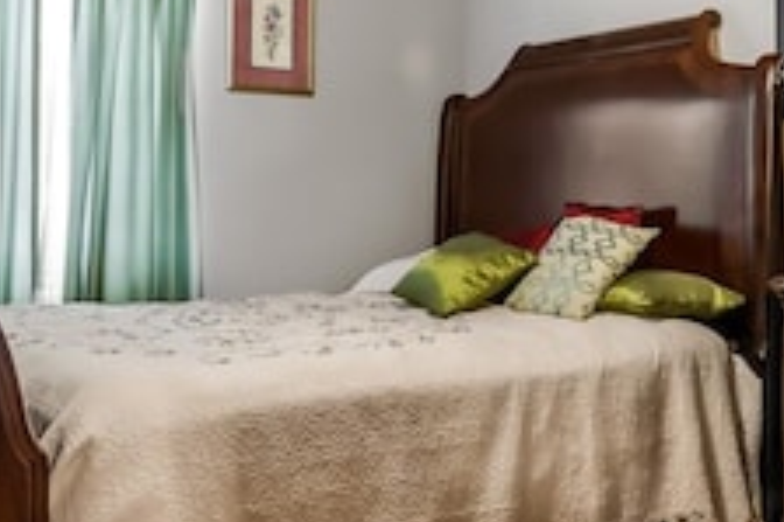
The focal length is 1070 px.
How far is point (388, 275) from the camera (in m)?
4.109
